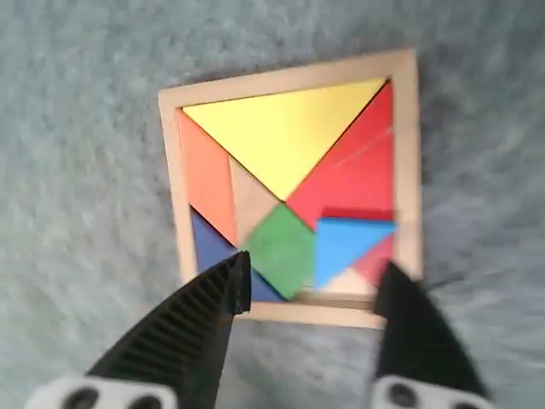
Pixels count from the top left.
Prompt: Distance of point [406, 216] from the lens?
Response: Somewhere near 16.9 cm.

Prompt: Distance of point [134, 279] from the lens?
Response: Somewhere near 24.9 cm.

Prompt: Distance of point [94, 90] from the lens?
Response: Somewhere near 22.8 cm.

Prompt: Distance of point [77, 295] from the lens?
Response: Somewhere near 27.1 cm.

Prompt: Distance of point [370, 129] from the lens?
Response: Somewhere near 16.7 cm.

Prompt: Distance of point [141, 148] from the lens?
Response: Somewhere near 22.4 cm.

